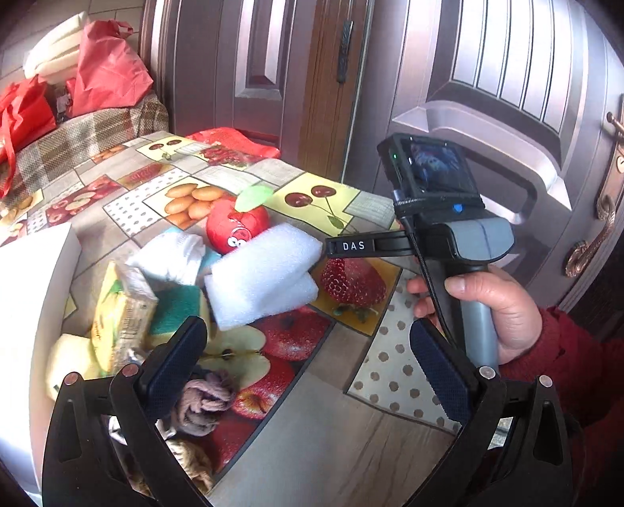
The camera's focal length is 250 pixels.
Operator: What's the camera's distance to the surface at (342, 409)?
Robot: 147 millimeters.
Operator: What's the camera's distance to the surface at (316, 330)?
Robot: 195 millimeters.
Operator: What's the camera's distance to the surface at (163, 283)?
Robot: 163 millimeters.
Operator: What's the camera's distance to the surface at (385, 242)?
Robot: 176 millimeters.
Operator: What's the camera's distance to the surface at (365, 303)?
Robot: 221 millimeters.
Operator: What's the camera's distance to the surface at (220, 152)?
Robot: 442 millimeters.
